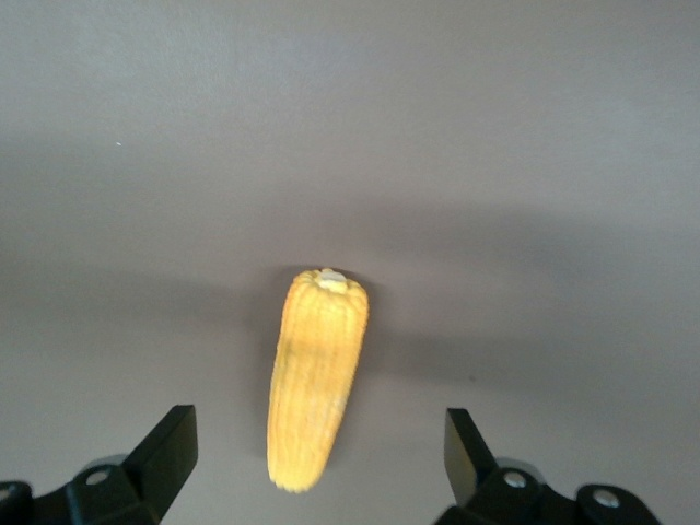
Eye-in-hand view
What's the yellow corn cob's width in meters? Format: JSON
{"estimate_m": 0.050}
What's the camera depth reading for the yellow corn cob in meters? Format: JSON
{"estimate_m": 0.248}
